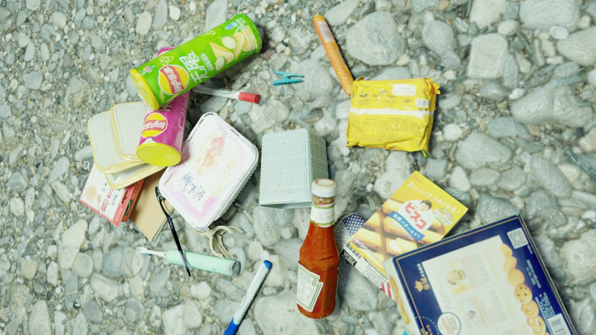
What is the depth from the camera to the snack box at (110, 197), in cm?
82.4
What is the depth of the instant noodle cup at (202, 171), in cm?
73.3
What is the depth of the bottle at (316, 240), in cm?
60.2
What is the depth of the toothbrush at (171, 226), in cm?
76.6
